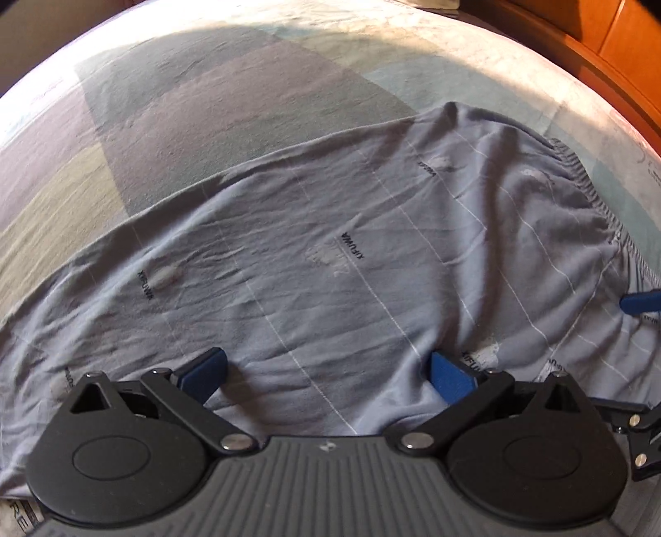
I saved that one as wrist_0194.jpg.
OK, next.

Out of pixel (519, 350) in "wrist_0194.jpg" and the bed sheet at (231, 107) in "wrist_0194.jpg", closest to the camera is pixel (519, 350) in "wrist_0194.jpg".
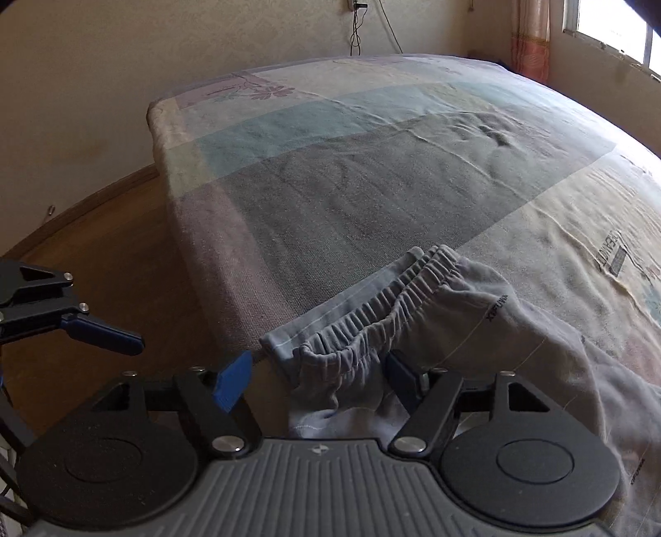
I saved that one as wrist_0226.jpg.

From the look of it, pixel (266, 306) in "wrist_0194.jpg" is 6.3 in from the camera.
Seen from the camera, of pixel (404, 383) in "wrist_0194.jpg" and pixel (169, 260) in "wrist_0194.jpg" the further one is pixel (169, 260) in "wrist_0194.jpg".
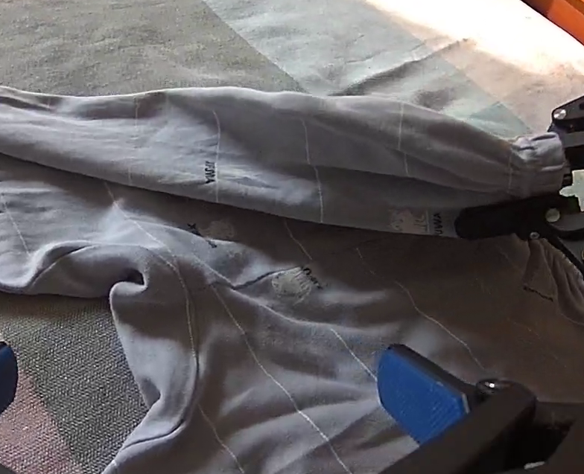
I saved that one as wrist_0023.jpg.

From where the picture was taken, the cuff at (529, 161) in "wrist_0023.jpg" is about 8.9 in away.
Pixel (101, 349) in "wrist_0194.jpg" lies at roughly 5.7 in from the camera.
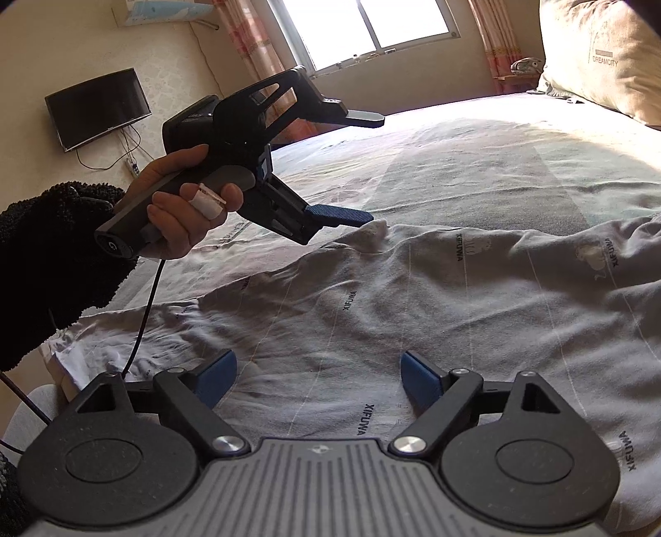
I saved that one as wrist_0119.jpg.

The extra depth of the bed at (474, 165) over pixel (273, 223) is 3.2 in.
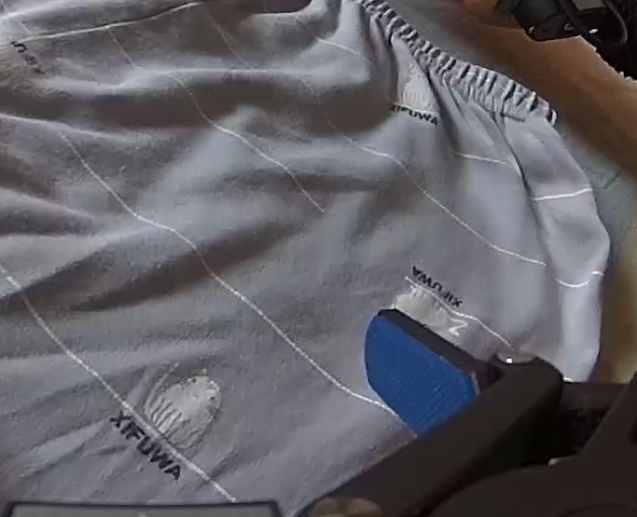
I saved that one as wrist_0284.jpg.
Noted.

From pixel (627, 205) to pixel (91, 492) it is 11.6 in.
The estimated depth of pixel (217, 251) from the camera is 7.4 in.
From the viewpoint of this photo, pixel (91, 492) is 5.4 in away.
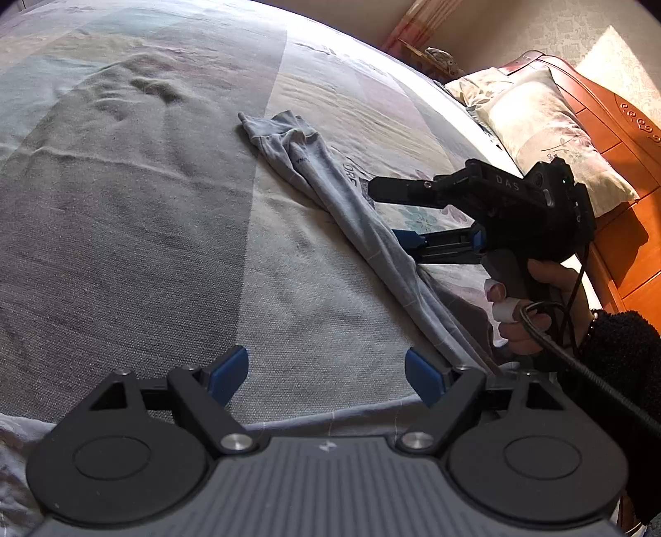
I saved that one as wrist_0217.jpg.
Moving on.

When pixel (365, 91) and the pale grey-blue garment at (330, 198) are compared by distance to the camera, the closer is the pale grey-blue garment at (330, 198).
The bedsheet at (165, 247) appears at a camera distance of 7.0 in.
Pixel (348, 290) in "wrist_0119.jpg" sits 8.9 in from the camera.
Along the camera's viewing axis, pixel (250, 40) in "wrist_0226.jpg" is 46.2 in out.
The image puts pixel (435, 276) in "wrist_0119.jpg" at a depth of 7.8 in.
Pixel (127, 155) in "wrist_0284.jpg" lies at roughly 7.5 in from the camera.
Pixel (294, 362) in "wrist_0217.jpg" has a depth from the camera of 7.2 in.
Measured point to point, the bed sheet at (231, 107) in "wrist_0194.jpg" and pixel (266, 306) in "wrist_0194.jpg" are 7.2 in apart.
